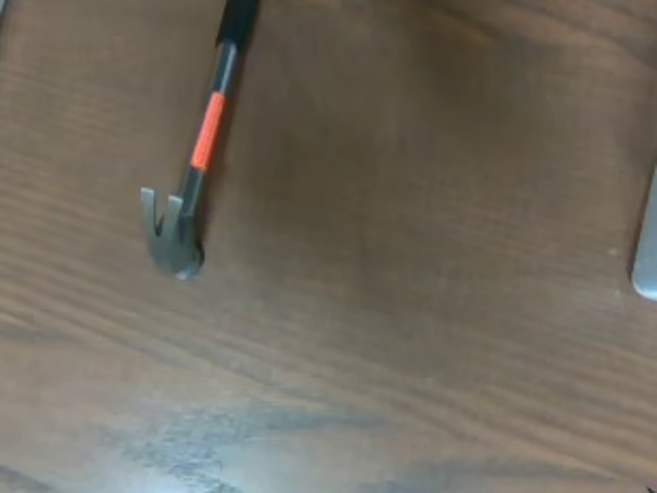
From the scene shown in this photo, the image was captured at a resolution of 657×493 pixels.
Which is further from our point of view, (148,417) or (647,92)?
(647,92)

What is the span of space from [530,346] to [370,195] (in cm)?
9.9

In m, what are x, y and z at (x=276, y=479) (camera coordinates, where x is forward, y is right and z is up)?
(0.301, -0.023, -0.103)

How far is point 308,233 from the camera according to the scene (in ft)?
1.038

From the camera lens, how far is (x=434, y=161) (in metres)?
0.324

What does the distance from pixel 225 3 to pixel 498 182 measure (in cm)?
15.2

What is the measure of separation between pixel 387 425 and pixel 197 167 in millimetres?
140

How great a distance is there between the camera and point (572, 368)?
315 mm

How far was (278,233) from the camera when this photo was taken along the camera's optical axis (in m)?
0.316

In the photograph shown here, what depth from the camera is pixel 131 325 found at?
306mm

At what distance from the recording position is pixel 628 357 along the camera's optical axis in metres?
0.317

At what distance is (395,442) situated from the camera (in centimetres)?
30.7

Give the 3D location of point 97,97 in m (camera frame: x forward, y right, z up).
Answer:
(0.319, -0.108, 0.069)

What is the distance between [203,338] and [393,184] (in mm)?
111

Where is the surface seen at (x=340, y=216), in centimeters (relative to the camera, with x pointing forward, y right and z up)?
(31.8, 0.5, 1.3)

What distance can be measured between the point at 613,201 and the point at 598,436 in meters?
0.106

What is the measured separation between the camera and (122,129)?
31.8cm

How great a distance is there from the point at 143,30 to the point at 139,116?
4.1 centimetres

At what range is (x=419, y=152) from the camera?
12.77 inches

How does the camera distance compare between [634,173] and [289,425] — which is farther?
[634,173]
